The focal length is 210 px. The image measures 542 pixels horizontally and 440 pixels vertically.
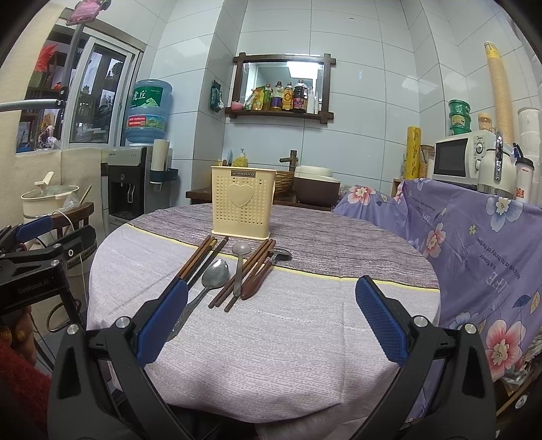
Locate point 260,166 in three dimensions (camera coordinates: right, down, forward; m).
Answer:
(-0.081, -0.372, 1.461)

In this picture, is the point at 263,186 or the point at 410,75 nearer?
the point at 263,186

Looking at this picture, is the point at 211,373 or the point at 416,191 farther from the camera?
the point at 416,191

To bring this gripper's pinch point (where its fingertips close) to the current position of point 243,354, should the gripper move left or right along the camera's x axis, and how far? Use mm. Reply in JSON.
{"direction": "left", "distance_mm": 27}

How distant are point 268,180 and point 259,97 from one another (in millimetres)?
1140

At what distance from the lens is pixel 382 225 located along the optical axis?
2.858 ft

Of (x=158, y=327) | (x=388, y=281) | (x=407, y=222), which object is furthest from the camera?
(x=407, y=222)

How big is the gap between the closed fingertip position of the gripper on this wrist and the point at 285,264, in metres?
0.225

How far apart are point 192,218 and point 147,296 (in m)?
0.374

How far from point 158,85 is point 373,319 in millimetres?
1312

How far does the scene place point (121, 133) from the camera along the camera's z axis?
1009 mm

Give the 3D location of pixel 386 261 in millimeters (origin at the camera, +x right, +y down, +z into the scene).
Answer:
(228, 85, 363)

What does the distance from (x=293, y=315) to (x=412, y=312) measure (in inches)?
6.62

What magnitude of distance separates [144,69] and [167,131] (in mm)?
578

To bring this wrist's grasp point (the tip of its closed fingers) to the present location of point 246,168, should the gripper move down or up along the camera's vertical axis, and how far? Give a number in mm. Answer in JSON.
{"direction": "up", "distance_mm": 139}

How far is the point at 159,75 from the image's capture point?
103.8cm

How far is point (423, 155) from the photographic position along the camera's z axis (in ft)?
3.365

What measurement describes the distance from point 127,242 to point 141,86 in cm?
101.0

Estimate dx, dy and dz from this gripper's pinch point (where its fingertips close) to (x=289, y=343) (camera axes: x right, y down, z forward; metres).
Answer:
(0.016, 0.084, 0.045)

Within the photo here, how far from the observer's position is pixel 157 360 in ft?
0.421

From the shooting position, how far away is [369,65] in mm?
1126

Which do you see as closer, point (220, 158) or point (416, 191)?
point (416, 191)

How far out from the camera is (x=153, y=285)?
239 mm

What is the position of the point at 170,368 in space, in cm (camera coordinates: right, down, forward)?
(-8.4, 12.5, 12.5)

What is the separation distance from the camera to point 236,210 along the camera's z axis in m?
0.447

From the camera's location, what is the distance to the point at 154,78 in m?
1.049

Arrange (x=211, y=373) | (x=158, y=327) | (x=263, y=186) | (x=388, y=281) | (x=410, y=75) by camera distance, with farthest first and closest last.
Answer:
(x=410, y=75), (x=263, y=186), (x=388, y=281), (x=211, y=373), (x=158, y=327)
